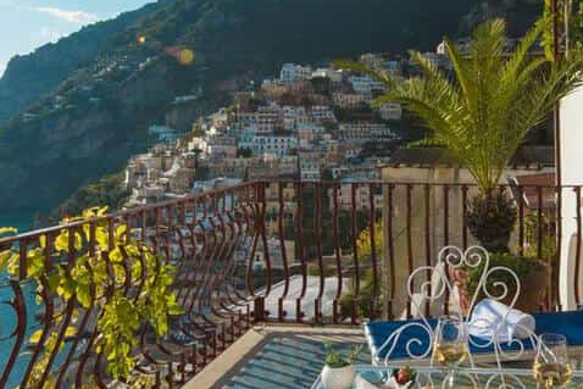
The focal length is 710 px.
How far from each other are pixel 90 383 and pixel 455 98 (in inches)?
142

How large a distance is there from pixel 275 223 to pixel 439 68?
2061mm

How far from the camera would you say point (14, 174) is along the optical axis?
1180 inches

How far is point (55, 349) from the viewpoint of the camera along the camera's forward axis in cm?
314

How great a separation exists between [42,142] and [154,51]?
598 centimetres

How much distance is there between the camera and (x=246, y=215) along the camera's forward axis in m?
5.42

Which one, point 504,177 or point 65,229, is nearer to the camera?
point 65,229

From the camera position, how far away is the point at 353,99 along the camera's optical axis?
2272 centimetres

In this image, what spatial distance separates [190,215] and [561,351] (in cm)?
254

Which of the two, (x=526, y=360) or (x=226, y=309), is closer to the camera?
(x=526, y=360)

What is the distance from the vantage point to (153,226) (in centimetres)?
397

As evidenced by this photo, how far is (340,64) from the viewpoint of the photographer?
562 centimetres

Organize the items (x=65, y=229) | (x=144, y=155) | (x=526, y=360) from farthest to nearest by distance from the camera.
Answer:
(x=144, y=155), (x=526, y=360), (x=65, y=229)

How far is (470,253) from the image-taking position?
17.5 feet

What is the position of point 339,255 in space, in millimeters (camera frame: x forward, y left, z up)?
(5588, -386, -471)

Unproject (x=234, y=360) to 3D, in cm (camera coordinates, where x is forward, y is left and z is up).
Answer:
(465, 36, -106)

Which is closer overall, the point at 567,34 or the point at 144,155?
the point at 567,34

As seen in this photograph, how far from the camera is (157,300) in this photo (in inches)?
153

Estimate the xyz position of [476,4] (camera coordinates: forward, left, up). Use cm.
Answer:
(2144, -569, 586)

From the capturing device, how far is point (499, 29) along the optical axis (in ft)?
19.1

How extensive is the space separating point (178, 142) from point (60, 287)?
22789 mm

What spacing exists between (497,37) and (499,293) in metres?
2.09

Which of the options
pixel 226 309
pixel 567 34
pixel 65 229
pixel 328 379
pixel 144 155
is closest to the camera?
pixel 328 379
